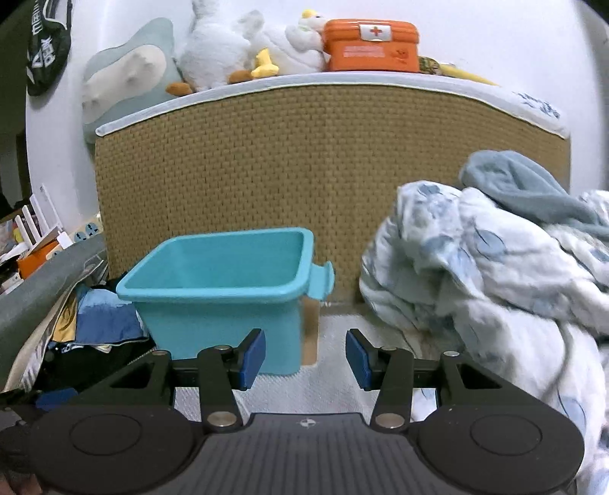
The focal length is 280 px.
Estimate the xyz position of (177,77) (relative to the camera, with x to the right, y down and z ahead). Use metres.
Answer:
(-0.302, -0.459, 0.510)

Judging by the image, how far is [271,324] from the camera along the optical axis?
1.069ft

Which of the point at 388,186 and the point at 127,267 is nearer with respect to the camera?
the point at 388,186

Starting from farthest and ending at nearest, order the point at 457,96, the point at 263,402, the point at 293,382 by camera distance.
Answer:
the point at 457,96 → the point at 293,382 → the point at 263,402

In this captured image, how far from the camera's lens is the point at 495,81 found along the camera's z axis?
0.514 m

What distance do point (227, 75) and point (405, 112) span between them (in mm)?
381

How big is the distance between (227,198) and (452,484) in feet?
1.810

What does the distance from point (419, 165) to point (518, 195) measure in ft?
0.825

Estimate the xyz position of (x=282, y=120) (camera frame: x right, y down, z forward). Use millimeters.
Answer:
(-42, -276, 469)

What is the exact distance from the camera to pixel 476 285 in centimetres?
24.0

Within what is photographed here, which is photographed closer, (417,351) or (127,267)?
(417,351)

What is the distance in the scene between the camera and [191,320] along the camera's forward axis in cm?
33.3

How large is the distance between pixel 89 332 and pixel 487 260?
1.904 feet

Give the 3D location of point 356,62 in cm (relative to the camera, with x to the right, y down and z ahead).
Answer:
(10.3, -41.5, 44.7)

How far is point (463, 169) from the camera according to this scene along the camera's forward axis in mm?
410

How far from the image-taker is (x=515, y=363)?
7.05 inches

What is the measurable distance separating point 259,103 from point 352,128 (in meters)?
0.180

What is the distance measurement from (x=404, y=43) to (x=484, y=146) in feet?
0.891

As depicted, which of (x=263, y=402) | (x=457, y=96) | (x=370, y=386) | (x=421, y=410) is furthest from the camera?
(x=457, y=96)

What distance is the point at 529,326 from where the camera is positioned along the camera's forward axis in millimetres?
187

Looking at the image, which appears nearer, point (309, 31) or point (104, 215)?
point (309, 31)

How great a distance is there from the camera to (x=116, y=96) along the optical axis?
475 mm

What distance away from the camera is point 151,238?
1.841 feet
